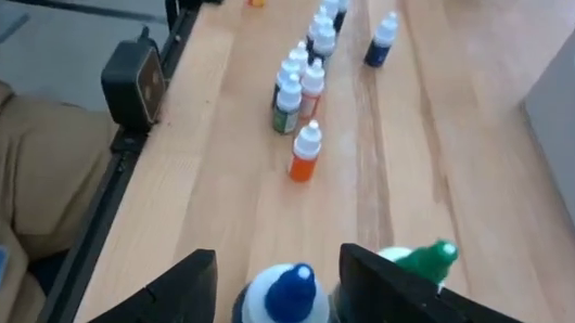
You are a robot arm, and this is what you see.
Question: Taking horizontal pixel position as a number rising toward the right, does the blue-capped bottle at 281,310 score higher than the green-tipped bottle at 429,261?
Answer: No.

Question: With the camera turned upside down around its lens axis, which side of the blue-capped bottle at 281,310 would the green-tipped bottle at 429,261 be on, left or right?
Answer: Left.

